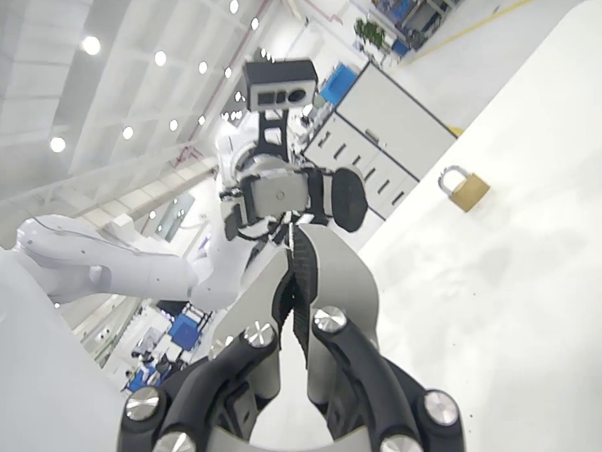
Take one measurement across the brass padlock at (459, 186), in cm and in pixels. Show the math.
Actual size ≈ 4.2 cm
Opposite edges: (450, 198), (471, 173)
Apparent size = √((471 − 450)² + (198 − 173)²) = 33 px
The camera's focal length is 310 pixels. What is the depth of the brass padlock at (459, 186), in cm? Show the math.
Distance = focal length × actual size ÷ apparent size = 310 × 4.2 ÷ 33 = 39.5 cm
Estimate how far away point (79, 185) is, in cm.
455.4
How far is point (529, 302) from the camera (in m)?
0.26
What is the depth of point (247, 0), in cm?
565.5
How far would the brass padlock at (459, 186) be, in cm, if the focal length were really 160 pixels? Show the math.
Distance = focal length × actual size ÷ apparent size = 160 × 4.2 ÷ 33 = 20.4 cm
